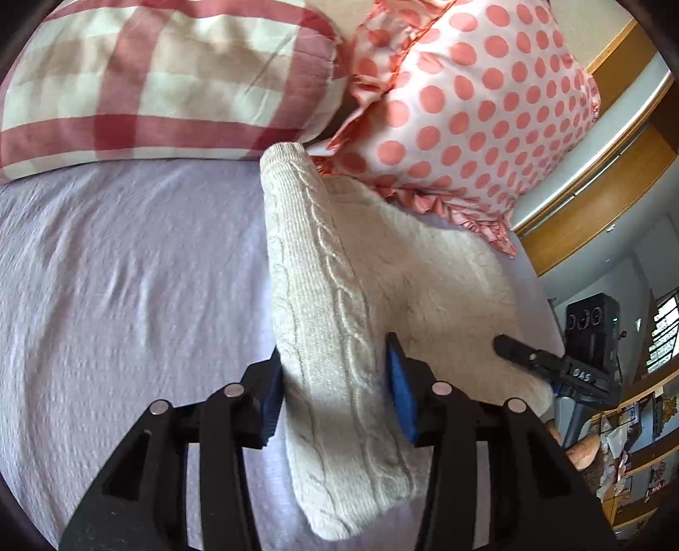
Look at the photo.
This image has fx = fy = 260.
### What's the distance from my viewpoint to the point at [328, 393] in cm?
8.9 cm

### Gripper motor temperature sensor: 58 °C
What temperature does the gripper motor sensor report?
The gripper motor sensor reports a temperature of 58 °C.

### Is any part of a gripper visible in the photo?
Yes, black gripper fingers are visible in the photo.

### Out of the point at [304, 304] and the pink polka-dot ruffled pillow at [467, 106], which one is the farther away?
The pink polka-dot ruffled pillow at [467, 106]

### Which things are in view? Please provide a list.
Two patterned pillows, a cream cable-knit item, a lilac sheet, black grippers and cluttered shelves.

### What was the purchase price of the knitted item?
The purchase price of the knitted item cannot be determined from the photo.

### how much behind the lilac bedsheet at [127, 296] is the point at [367, 146]
I need it in cm.
12.6 cm

